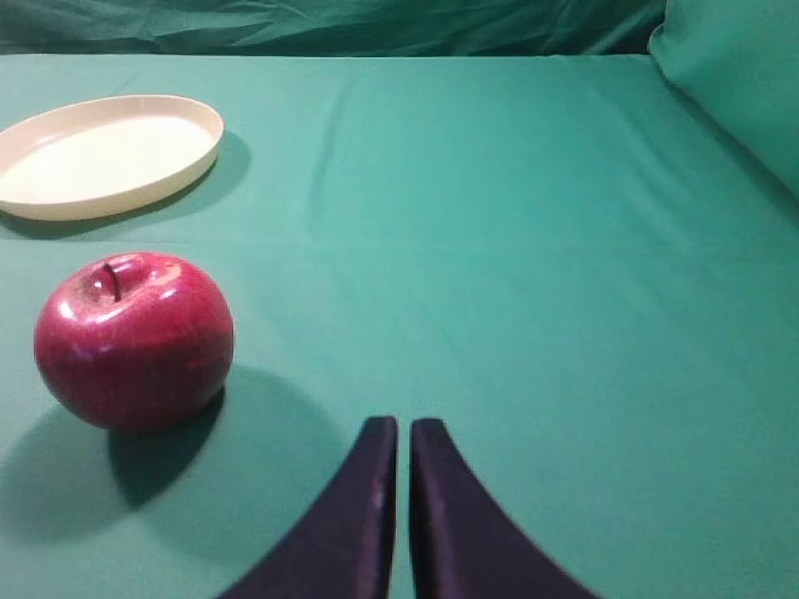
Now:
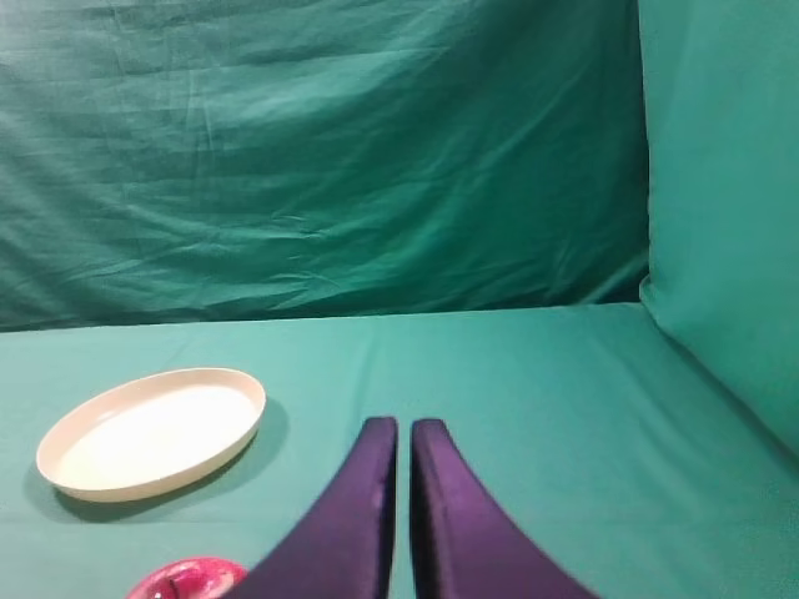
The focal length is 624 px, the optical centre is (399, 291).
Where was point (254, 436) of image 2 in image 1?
[213, 164]
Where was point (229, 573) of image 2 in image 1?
[176, 266]
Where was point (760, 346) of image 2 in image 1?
[783, 82]
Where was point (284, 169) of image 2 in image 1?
out of view
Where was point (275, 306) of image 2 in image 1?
[235, 42]
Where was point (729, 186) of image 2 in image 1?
out of view
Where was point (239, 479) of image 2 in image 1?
[197, 205]
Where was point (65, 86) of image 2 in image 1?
out of view
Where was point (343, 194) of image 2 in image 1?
out of view
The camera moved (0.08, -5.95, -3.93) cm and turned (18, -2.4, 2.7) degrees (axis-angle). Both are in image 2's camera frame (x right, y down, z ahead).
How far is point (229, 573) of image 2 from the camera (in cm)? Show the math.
Match in image 1: (176, 266)
Lens distortion: small
Without the rotation = (176, 266) rotated by (-18, 2.4, -2.7) degrees = (201, 476)
Parallax in y = 476 - 573 = -97 px
Pixels from centre = 476 - 291 = 185 px
Depth = (focal length * move down - pixels from centre * move ahead) / parallax = (624 * (-5.95) - 185 * (-3.93)) / (-97) = (-3712.8 - (-727.05)) / (-97) = -2985.75 / (-97) = 30.8 cm
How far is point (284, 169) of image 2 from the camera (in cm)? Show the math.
Match in image 1: out of view, so can't triangulate
Estimated depth ~ 74.9 cm
